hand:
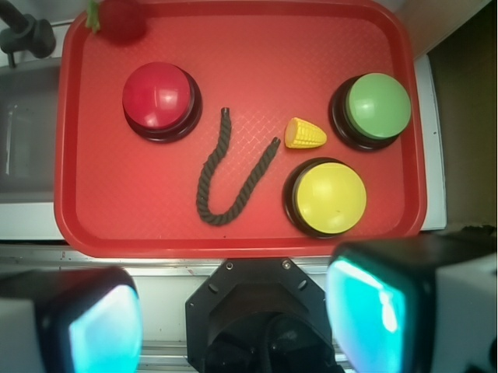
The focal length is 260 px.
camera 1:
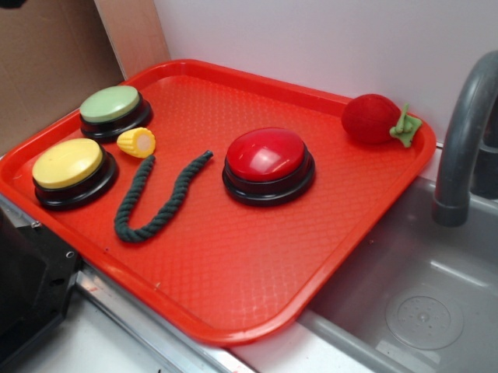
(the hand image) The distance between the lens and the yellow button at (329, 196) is 253 millimeters.
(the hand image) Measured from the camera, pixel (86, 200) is 278 millimeters away.
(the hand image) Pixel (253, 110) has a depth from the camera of 291 millimeters.
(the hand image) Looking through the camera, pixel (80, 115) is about 282 millimeters away.
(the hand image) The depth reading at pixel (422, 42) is 271 millimeters.
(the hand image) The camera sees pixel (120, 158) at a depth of 282 millimeters.
